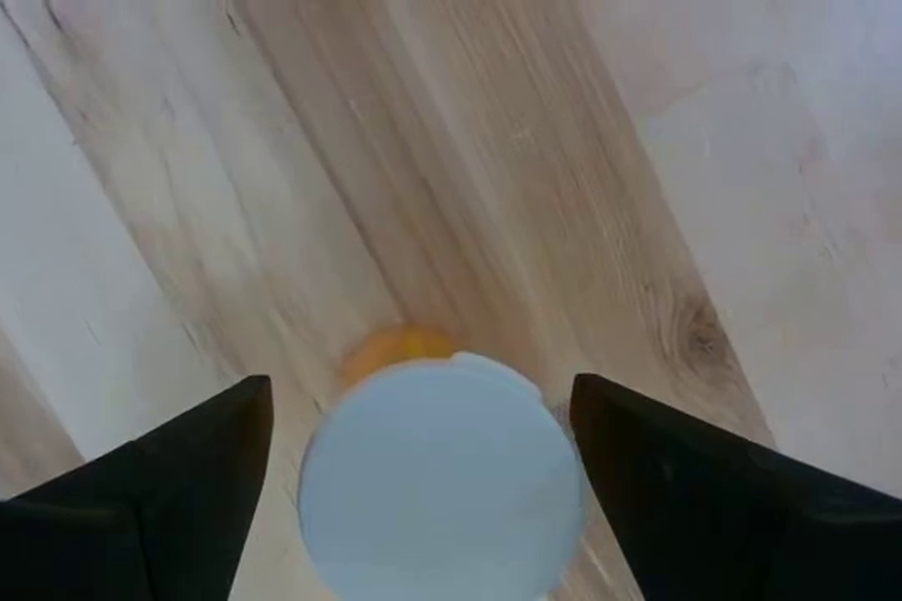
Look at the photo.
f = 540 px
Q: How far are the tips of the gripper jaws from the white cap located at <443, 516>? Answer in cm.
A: roughly 3 centimetres
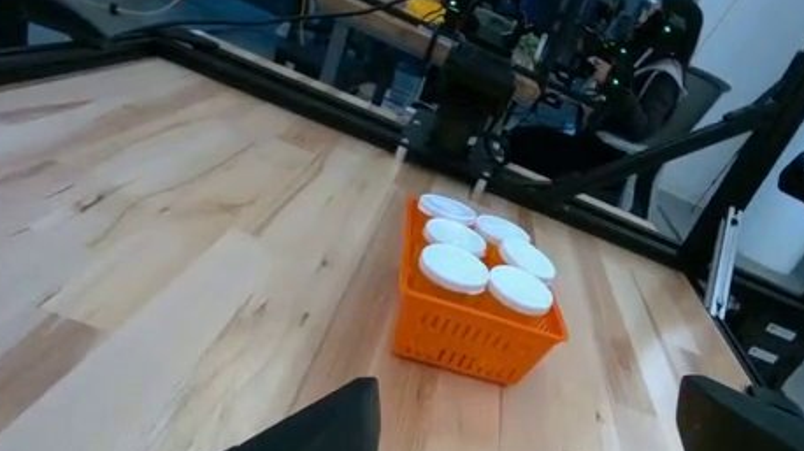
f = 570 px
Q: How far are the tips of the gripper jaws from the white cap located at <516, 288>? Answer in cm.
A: roughly 26 centimetres
